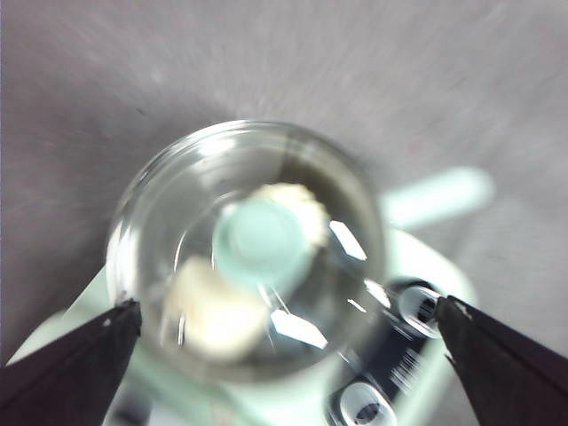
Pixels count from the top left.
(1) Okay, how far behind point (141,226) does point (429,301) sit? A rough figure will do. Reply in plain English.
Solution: Compared with point (141,226), point (429,301) is farther from the lens by 3 inches.
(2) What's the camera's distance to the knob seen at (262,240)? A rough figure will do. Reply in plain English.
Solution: The depth of the knob seen at (262,240) is 7 inches.
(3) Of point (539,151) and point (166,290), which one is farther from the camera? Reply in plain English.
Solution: Of point (166,290) and point (539,151), the one with the larger depth is point (539,151).
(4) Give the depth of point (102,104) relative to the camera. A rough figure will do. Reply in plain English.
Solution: Point (102,104) appears at a camera distance of 15 inches.
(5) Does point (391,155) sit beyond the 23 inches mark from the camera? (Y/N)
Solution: N
